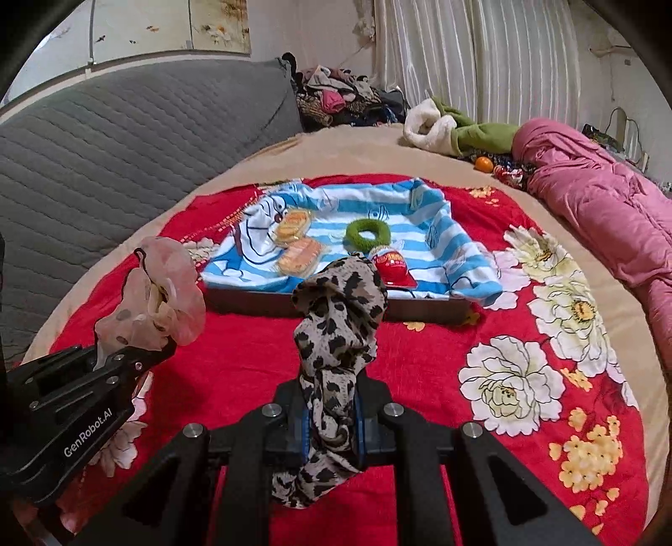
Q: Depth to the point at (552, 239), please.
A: 0.309m from the camera.
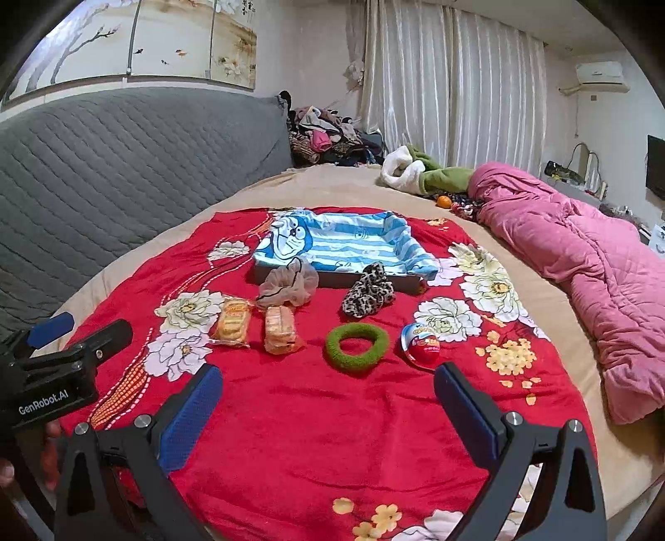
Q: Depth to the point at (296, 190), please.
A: 1.057m from the camera.
